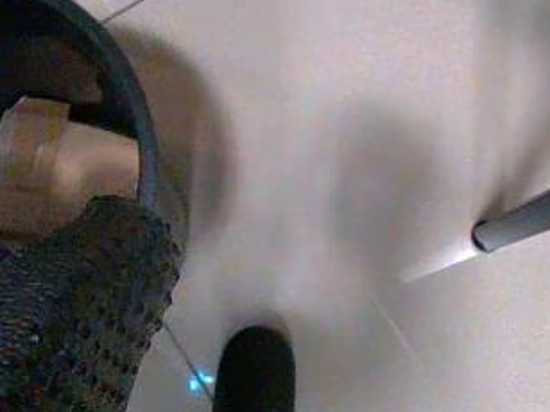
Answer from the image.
Looking at the point at <77, 296> and the point at <196, 133>, what sits nearer the lens is the point at <77, 296>.
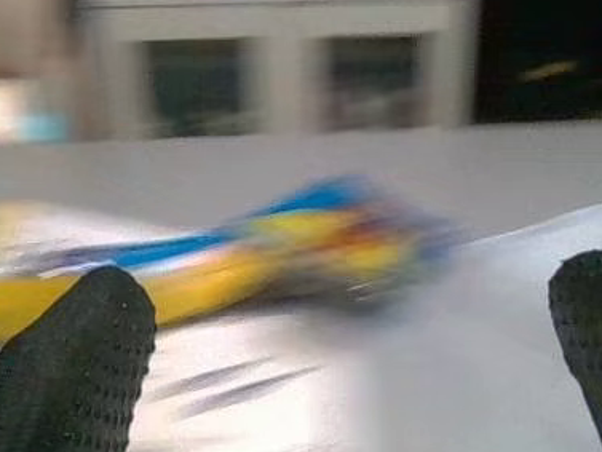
Looking at the wrappers at <184, 261> and the white card at <262, 443>, what sits nearer the lens is the white card.
